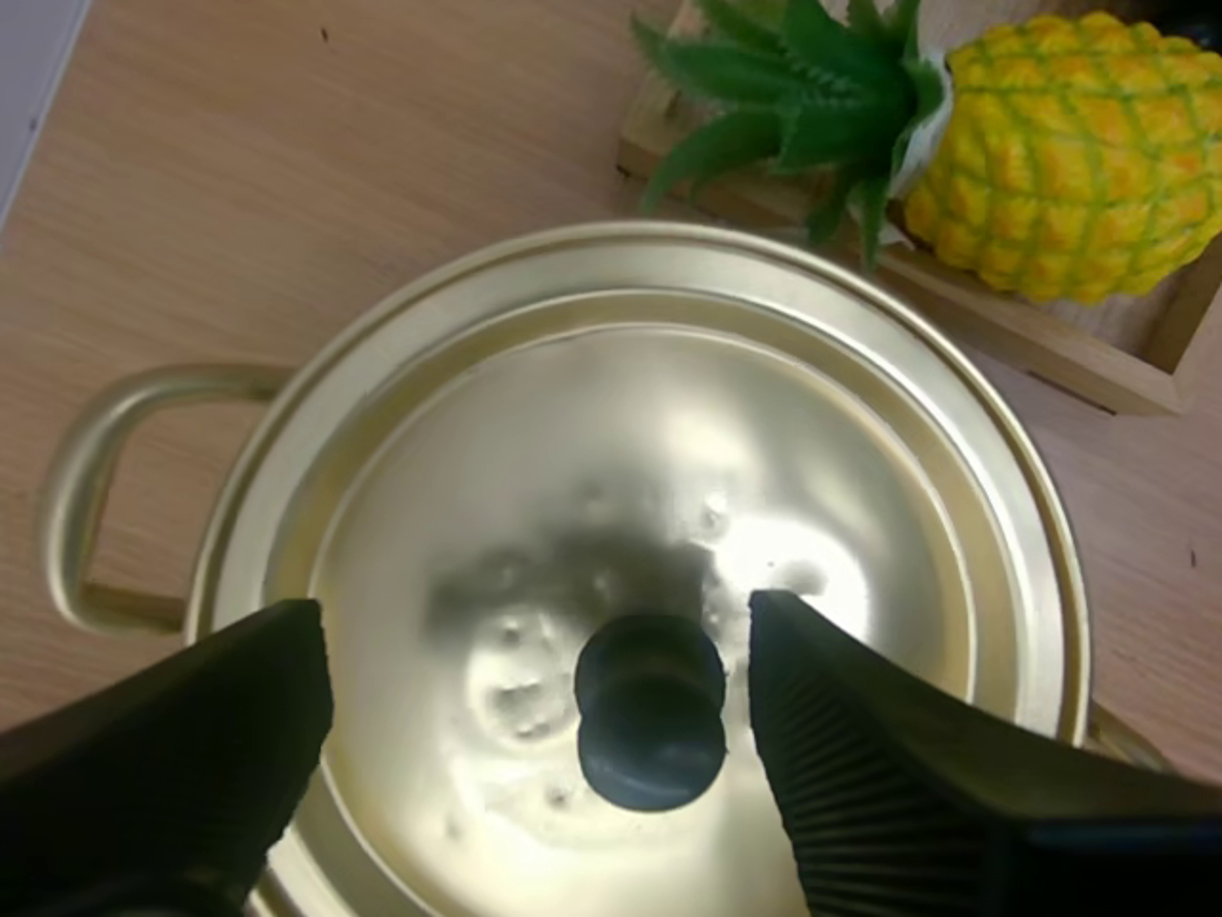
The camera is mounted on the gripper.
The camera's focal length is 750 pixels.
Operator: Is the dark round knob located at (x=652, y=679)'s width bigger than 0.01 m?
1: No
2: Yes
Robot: 2: Yes
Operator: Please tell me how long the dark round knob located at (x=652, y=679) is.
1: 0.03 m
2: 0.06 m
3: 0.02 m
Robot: 1: 0.03 m
